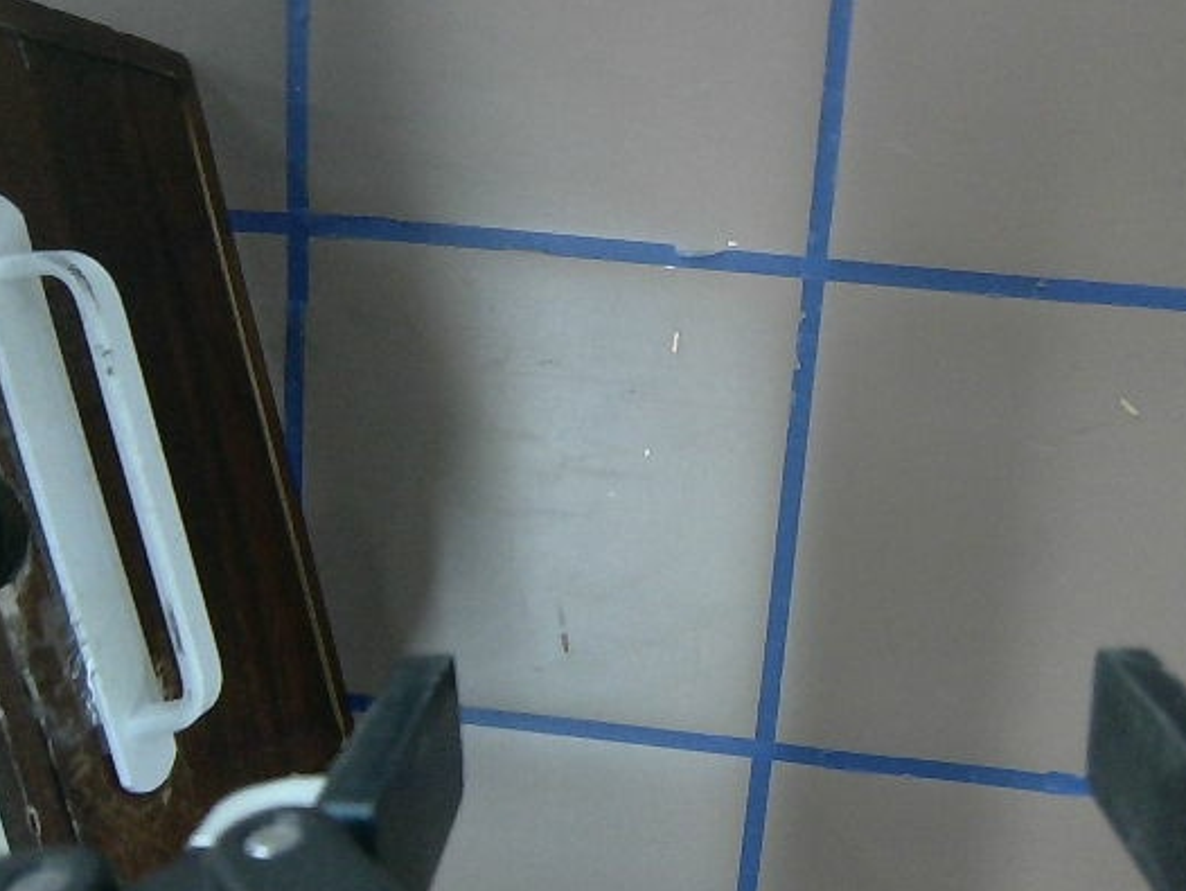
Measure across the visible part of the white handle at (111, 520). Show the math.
Real size ~ 17.7 cm
Edges: (26, 226), (173, 733)
Apparent size = sqrt((173 - 26)**2 + (733 - 226)**2) = 528 px
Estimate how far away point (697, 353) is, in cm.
47.7
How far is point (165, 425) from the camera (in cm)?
40.7
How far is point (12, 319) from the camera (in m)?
0.324
